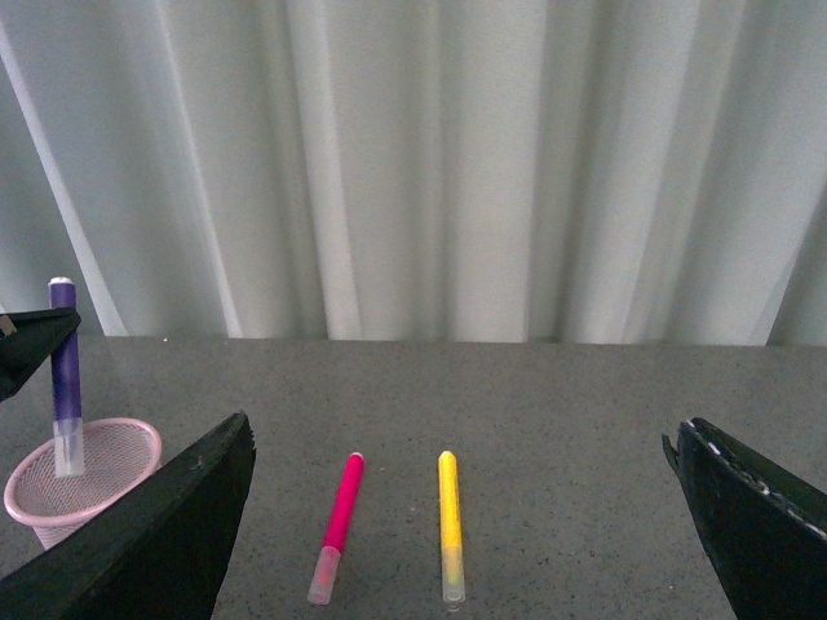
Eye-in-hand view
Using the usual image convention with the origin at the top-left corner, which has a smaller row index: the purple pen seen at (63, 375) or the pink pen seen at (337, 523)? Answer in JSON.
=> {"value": "the purple pen"}
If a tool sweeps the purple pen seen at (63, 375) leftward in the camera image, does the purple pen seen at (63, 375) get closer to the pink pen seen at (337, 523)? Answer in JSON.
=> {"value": "no"}
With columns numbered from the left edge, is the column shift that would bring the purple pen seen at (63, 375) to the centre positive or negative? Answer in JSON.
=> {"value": "positive"}
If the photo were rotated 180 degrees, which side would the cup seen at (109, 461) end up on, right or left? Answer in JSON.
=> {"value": "right"}
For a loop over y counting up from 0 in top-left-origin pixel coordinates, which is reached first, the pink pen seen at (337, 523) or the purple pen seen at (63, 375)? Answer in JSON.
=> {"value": "the purple pen"}
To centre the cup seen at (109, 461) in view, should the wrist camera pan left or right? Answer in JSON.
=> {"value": "left"}
